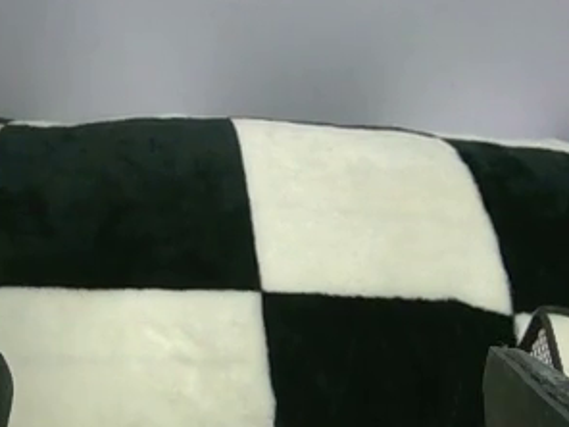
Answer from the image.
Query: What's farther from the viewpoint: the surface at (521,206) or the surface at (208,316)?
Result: the surface at (521,206)
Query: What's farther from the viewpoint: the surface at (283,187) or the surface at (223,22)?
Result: the surface at (223,22)
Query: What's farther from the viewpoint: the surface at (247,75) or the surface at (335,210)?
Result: the surface at (247,75)
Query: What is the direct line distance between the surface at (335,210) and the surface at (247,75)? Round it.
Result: approx. 0.21 m
